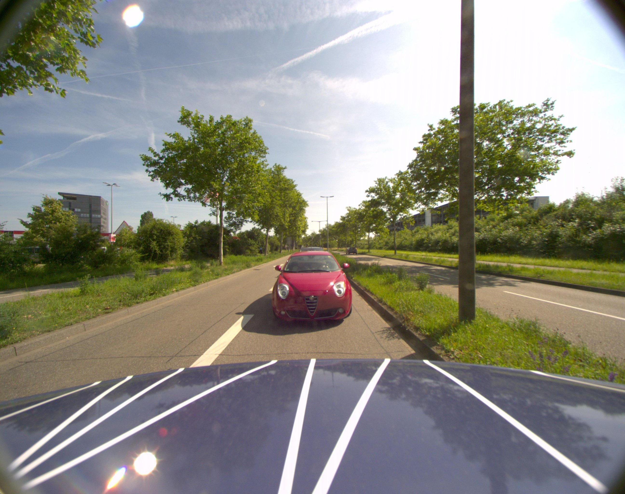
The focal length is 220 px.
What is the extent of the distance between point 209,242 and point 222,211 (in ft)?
50.4

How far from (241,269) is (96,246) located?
8862mm

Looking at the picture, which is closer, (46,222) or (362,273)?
(362,273)

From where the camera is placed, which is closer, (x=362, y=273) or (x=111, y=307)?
(x=111, y=307)

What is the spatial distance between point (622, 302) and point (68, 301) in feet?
54.5

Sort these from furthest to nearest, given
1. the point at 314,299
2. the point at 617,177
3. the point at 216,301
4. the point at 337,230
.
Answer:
the point at 337,230 > the point at 617,177 > the point at 216,301 > the point at 314,299

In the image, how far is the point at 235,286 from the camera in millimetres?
9919

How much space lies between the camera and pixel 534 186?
14.8 metres

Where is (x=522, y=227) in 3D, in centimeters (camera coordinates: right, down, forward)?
(2545, -271, 2678)

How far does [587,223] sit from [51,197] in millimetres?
45686

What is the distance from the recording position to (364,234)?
2255 inches

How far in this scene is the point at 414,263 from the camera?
815 inches

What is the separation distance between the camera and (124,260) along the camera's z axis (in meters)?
15.7

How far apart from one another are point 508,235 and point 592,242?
25.4 feet

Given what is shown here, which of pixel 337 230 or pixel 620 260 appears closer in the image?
pixel 620 260

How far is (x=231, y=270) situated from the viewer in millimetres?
13787

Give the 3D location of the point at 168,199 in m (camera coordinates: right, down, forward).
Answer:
(-9.06, -3.11, 13.70)

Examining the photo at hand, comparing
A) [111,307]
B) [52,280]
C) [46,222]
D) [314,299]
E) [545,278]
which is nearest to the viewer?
[314,299]

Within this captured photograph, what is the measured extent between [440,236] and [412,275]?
3238 cm

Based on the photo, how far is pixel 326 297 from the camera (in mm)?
4254

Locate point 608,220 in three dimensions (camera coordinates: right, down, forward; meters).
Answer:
(24.74, -2.45, 18.39)

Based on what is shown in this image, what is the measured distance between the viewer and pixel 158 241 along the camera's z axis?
1876 cm

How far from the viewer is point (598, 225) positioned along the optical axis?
61.3 ft
